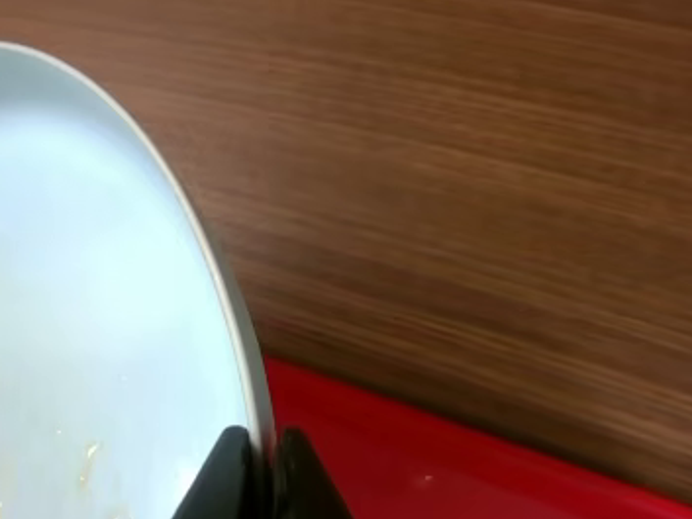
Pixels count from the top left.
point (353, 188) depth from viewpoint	0.259 meters.
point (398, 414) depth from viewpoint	0.223 meters.
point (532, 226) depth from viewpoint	0.248 meters.
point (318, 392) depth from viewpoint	0.233 meters.
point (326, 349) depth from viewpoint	0.247 meters.
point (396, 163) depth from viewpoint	0.260 meters.
